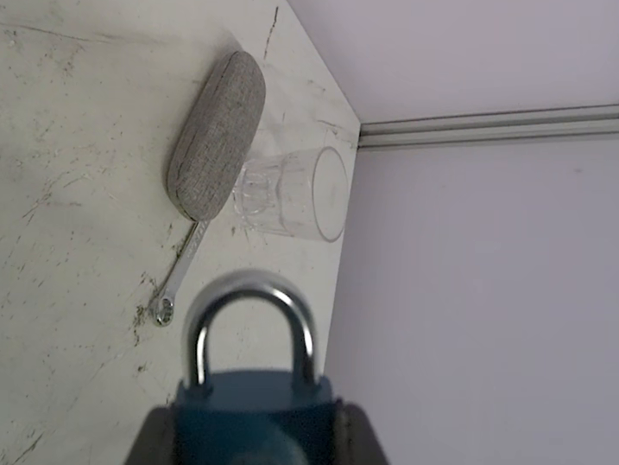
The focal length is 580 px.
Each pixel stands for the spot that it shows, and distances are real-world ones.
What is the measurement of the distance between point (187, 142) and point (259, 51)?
17.8cm

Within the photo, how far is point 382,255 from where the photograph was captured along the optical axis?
2.810 ft

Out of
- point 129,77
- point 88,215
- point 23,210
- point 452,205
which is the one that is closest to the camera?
point 23,210

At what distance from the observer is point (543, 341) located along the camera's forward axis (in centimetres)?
74.4

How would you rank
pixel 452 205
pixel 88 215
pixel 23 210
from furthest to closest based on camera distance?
1. pixel 452 205
2. pixel 88 215
3. pixel 23 210

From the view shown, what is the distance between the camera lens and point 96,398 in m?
0.416

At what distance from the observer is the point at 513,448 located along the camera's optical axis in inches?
28.59

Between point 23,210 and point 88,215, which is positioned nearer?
point 23,210

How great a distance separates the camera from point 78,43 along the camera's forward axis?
38.1cm

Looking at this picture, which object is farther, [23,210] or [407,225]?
[407,225]

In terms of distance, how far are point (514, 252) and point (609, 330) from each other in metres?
0.126

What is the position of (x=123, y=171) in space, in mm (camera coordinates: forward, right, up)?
(429, -142, 44)

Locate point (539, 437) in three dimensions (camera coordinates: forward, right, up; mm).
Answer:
(719, 246, -200)

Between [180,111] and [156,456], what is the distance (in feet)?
1.414

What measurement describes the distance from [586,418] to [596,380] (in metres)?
0.039

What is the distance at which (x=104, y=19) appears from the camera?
40.1 centimetres

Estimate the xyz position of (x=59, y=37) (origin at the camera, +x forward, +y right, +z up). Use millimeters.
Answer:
(366, -171, 123)

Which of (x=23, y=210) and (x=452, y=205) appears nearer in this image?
(x=23, y=210)

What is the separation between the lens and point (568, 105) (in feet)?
2.587

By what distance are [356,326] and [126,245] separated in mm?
458

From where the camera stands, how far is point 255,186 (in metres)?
0.551

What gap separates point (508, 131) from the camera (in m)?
0.825

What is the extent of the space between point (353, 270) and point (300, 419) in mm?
776
